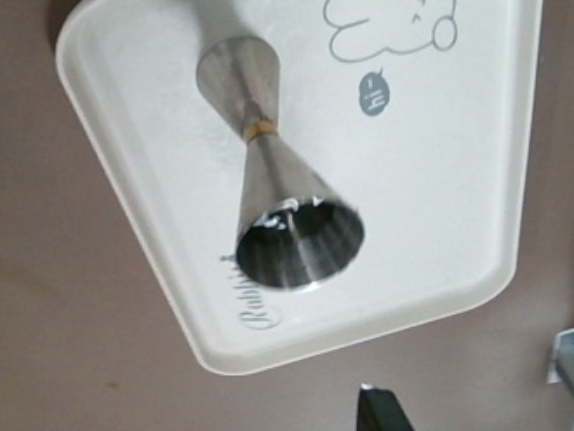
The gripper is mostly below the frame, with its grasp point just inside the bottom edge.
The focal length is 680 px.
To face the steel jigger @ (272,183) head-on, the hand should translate 4 cm to the right and 5 cm up.
